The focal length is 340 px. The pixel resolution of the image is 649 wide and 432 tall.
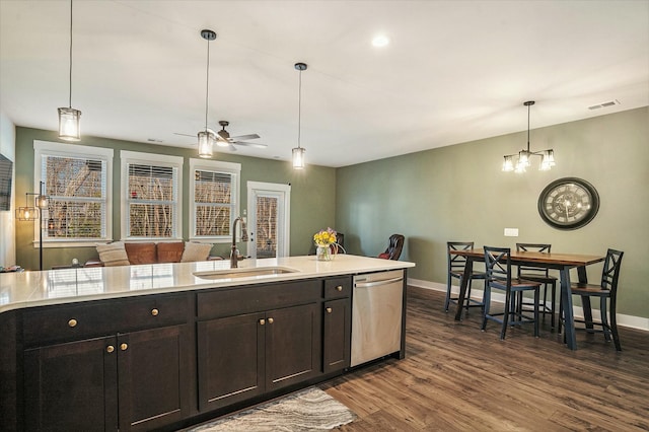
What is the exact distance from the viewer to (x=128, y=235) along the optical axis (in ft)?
20.7

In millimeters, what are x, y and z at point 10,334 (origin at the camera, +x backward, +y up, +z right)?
(-1569, -552, -1466)

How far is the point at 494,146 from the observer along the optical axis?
5.73 metres

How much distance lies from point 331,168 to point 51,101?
6.05 metres

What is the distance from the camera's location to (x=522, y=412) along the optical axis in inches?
92.4

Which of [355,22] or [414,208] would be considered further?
[414,208]

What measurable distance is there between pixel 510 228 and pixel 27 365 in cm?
596

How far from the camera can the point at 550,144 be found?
16.6 ft

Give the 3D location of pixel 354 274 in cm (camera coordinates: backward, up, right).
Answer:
(-283, -49, 25)

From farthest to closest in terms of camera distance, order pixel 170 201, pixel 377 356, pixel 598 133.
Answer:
pixel 170 201, pixel 598 133, pixel 377 356

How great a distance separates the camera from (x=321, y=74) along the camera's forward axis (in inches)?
135

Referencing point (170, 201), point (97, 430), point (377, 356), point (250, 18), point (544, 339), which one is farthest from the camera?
point (170, 201)

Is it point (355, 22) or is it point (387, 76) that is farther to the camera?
point (387, 76)

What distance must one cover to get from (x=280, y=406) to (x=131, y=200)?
5.45 meters

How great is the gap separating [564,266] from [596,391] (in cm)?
132

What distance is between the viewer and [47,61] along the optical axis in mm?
3164

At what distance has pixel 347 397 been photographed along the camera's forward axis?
252cm

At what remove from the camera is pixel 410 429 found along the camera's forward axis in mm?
2137

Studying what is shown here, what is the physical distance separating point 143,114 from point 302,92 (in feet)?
8.00

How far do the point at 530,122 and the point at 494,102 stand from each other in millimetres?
1165

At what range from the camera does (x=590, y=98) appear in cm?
398

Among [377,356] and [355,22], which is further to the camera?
[377,356]

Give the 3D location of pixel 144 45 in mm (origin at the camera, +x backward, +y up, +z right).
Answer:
(-2877, 1463, -1541)
